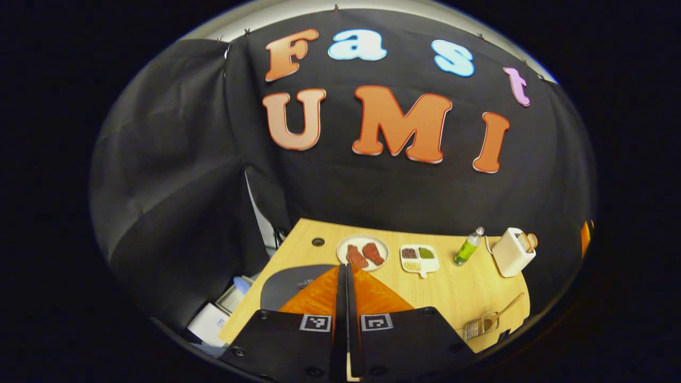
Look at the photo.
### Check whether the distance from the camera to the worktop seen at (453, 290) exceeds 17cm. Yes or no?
Yes.

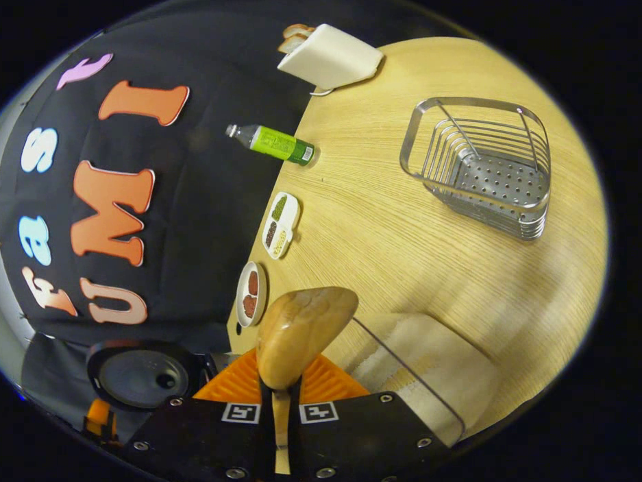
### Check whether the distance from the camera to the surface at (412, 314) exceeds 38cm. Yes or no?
No.

